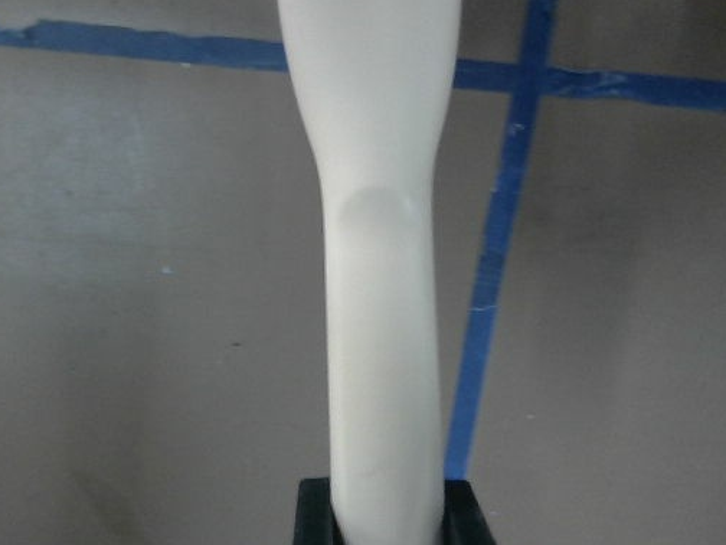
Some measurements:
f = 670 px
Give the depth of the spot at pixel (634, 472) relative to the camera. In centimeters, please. About 28.0cm
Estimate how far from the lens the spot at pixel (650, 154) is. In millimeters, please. About 241mm
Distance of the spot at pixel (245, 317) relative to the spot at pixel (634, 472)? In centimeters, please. About 17.1cm
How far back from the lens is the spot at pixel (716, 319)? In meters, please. About 0.259m
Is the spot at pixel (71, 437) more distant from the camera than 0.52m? No
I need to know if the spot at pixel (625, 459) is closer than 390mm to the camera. Yes
